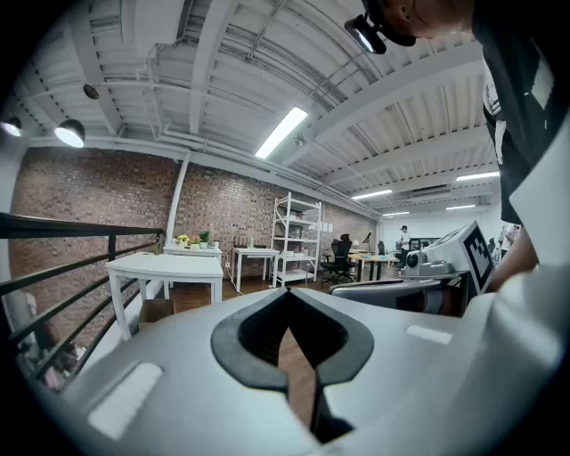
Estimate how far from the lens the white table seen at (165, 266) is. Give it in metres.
0.70
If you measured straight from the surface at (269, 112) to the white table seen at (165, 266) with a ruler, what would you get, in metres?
2.36
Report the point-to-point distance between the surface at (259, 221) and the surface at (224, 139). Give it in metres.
1.93
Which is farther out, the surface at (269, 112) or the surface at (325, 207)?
surface at (325, 207)
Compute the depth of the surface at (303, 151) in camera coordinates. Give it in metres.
2.26
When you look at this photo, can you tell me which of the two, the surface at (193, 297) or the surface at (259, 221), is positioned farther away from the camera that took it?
surface at (259, 221)
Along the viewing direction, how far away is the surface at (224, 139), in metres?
2.36
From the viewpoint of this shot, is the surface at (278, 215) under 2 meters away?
No.
